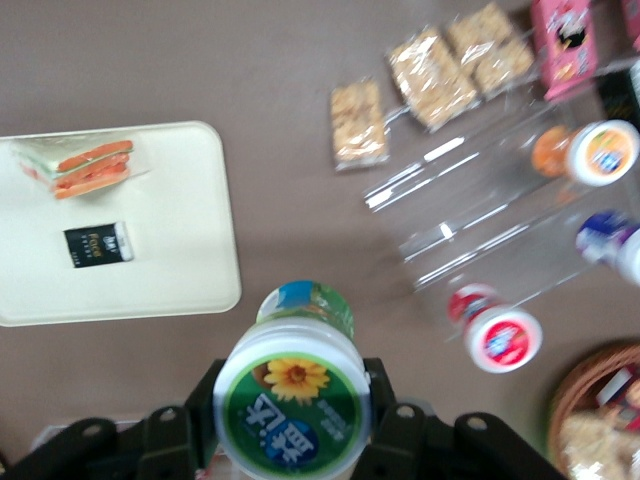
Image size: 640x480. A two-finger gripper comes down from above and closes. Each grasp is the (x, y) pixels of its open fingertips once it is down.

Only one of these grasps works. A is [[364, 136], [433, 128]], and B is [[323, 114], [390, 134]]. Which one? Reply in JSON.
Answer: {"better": "B", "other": "finger_hits_object"}

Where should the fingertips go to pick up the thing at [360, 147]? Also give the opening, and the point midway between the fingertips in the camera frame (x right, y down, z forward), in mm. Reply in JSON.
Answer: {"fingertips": [[324, 128], [390, 121]], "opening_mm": 82, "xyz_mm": [41, -145, 481]}

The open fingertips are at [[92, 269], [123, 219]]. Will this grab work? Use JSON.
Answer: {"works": true}

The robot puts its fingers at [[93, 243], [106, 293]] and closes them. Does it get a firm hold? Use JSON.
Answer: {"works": false, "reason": "finger_hits_object"}

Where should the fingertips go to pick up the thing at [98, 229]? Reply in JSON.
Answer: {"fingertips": [[95, 216], [109, 268]]}

